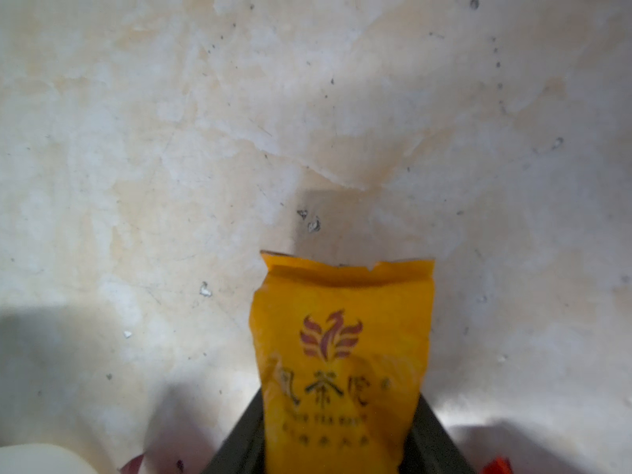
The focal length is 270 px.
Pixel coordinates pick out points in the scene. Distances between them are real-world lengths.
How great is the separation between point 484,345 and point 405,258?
40 millimetres

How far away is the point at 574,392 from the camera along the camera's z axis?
90mm

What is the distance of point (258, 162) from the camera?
0.346ft

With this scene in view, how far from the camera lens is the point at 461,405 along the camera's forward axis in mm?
97

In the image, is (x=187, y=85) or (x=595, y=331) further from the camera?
(x=187, y=85)

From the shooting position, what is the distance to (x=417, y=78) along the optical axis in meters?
0.092

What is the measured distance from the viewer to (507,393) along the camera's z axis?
94 mm

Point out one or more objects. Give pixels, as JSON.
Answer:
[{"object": "yellow tea bag", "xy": [343, 328]}]

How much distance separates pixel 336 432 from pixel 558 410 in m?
0.086

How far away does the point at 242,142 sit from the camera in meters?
0.106

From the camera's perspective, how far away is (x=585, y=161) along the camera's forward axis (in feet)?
0.278

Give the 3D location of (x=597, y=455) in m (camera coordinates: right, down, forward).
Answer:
(0.097, 0.071, 0.090)

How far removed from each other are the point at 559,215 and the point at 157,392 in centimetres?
17.3

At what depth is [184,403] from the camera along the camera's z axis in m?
0.120

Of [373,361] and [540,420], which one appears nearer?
[373,361]

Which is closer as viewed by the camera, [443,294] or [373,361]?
[373,361]

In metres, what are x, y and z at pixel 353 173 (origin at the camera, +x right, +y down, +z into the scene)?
(0.014, -0.022, 0.099)

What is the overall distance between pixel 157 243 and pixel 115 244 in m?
0.021
